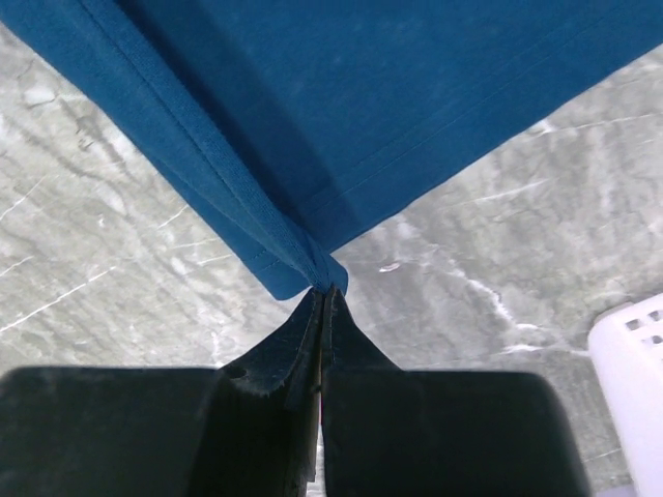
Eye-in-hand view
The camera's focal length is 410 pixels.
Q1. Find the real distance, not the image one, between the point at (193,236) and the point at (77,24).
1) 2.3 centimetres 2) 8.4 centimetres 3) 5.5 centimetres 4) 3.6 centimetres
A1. 2) 8.4 centimetres

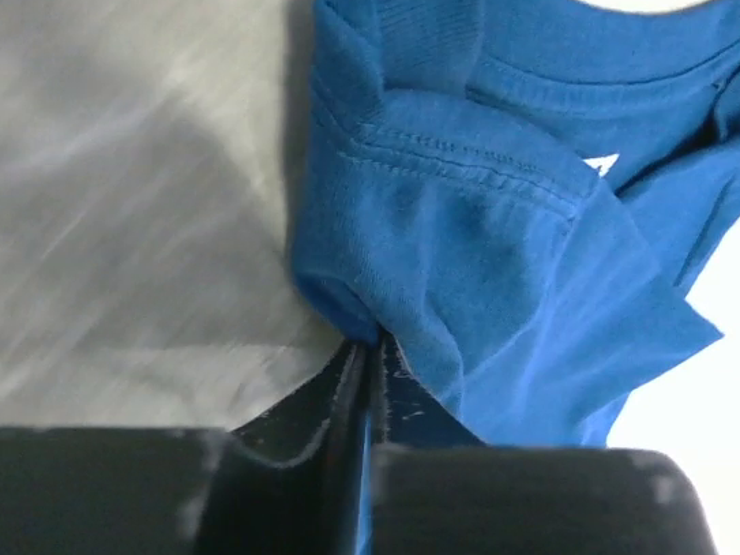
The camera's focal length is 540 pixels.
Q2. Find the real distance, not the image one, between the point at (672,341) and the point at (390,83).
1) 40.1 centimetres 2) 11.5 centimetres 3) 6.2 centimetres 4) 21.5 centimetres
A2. 4) 21.5 centimetres

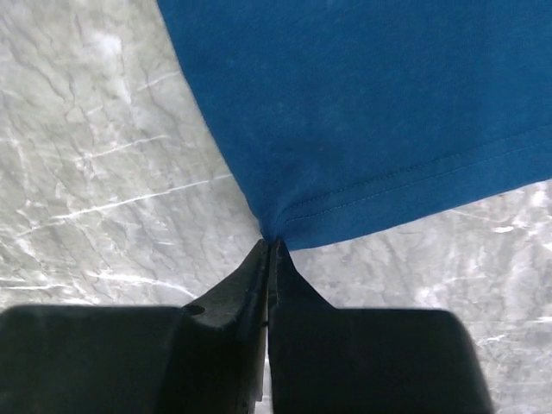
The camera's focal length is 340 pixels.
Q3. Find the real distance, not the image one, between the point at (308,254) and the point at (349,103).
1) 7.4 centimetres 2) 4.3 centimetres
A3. 1) 7.4 centimetres

